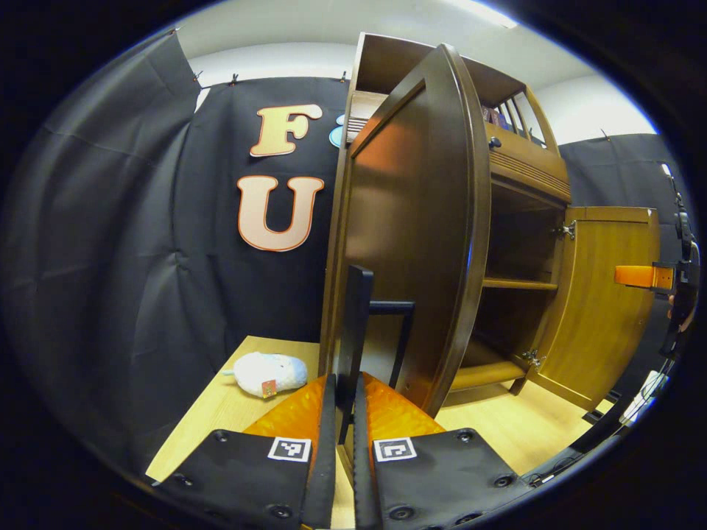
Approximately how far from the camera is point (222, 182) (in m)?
0.773

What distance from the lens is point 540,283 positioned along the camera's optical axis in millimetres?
414

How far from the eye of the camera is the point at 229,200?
2.574 feet

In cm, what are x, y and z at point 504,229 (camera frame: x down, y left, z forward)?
(-13.7, -50.9, 67.1)

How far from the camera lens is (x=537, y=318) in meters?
0.475

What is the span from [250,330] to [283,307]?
194mm

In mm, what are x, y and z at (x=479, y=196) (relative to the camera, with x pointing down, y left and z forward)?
(-37, -61, 98)

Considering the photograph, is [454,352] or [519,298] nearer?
[454,352]

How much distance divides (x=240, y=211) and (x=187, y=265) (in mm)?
320

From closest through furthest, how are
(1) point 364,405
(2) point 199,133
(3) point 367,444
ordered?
(3) point 367,444 < (1) point 364,405 < (2) point 199,133

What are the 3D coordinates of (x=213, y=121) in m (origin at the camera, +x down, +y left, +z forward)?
(-0.720, 0.603, 0.706)

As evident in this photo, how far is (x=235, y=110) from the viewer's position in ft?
2.371

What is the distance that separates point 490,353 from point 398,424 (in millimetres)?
738

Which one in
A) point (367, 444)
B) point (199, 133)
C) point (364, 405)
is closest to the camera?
point (367, 444)

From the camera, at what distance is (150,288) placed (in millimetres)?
593

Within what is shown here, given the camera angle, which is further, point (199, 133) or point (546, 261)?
point (199, 133)

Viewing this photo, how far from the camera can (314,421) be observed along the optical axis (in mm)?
82

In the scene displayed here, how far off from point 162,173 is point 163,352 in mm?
771

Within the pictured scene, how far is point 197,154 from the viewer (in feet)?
2.328

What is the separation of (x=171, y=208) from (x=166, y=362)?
2.218ft

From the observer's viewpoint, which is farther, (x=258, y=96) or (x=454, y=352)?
(x=258, y=96)

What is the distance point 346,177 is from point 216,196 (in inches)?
27.56

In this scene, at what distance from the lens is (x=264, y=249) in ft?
2.659
